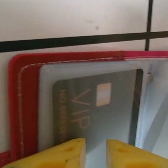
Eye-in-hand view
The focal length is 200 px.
- How much further along its pointing direction must the tool tip go to reach the level of the dark grey credit card at pixel (94,105)? Reply in plain English.
- 0.4 inches forward.
- How should I move — left/right, up/down — so the gripper aims at the dark grey credit card at pixel (94,105)? Reply in plain English.
- Correction is 0.0 inches left and 0.7 inches up.
